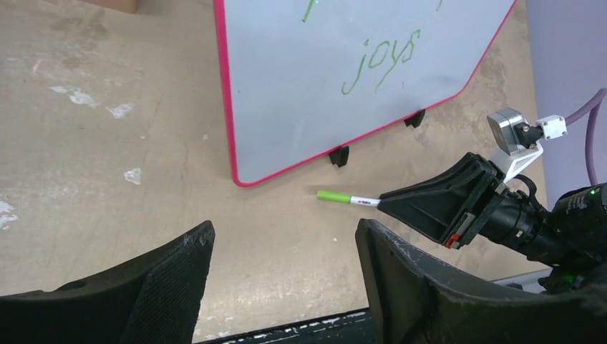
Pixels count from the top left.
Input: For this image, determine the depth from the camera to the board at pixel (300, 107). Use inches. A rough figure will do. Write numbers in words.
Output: Twelve inches.
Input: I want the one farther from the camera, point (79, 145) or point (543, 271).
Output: Point (543, 271).
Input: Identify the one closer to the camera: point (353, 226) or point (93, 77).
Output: Point (93, 77).
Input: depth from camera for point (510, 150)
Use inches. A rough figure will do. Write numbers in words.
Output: Twelve inches.
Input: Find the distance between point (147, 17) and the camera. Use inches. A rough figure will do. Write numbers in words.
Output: Thirteen inches.
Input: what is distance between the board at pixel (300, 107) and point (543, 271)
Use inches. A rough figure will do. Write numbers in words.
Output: Twenty-five inches.
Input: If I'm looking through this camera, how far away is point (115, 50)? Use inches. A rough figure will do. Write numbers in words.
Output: Thirteen inches.
